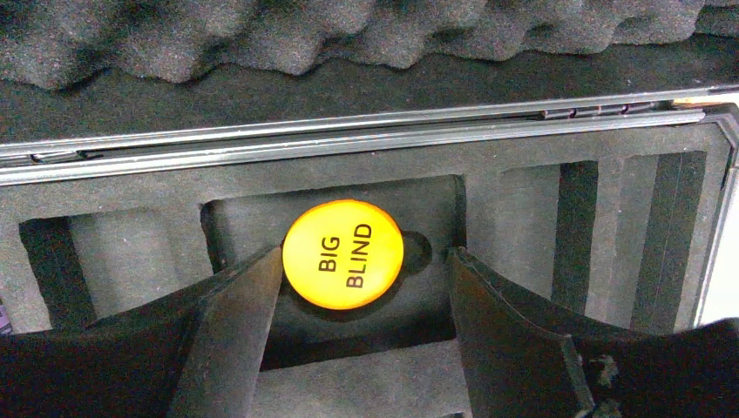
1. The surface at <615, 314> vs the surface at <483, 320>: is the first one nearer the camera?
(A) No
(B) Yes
A
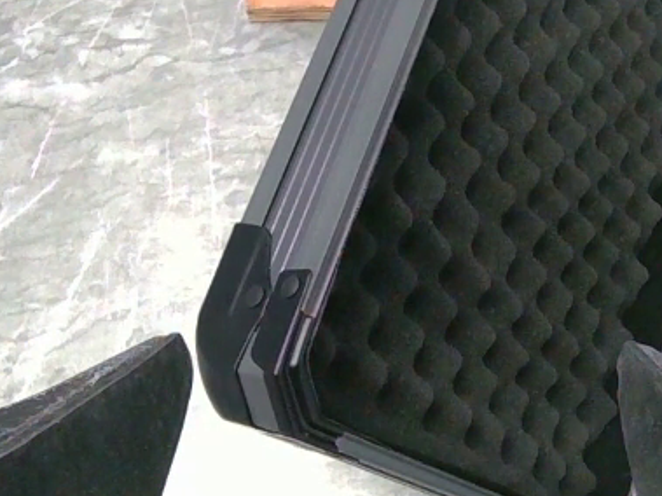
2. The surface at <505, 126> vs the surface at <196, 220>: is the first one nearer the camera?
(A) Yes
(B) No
A
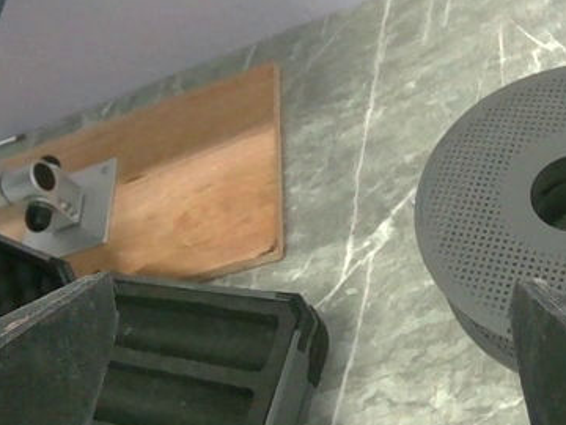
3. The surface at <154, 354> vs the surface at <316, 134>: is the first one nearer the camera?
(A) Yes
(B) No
A
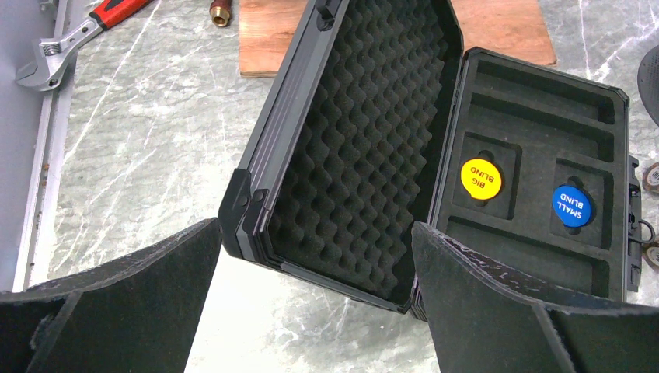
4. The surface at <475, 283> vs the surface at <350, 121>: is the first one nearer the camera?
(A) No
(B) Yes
B
